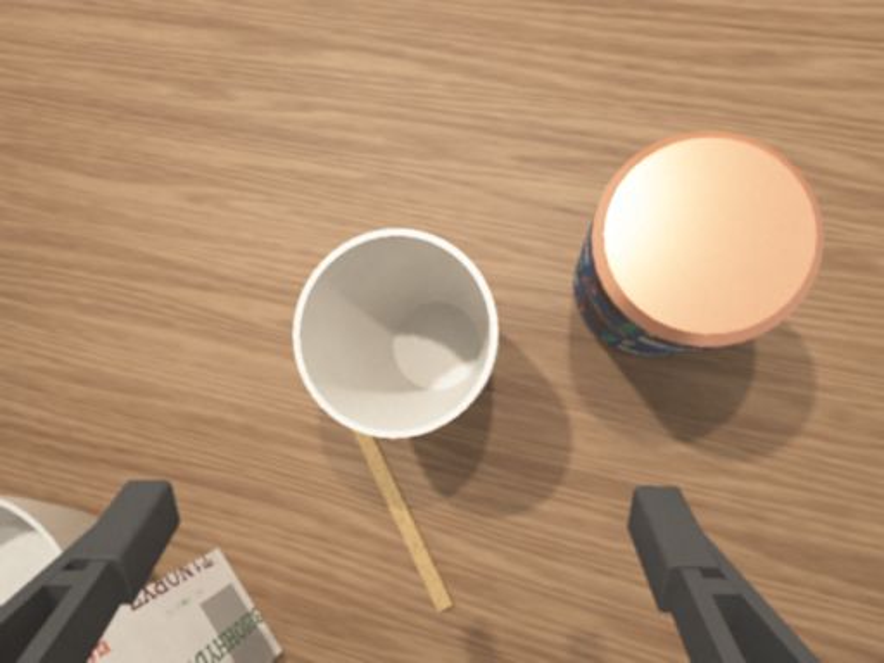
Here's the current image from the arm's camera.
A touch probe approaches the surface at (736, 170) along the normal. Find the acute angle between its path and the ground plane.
About 90°
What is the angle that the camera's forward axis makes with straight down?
About 10°
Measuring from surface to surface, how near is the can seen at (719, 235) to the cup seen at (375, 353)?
About 3.8 centimetres
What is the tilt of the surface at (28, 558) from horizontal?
About 0°
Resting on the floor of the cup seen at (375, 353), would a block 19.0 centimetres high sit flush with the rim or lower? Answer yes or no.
No
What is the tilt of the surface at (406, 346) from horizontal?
About 0°
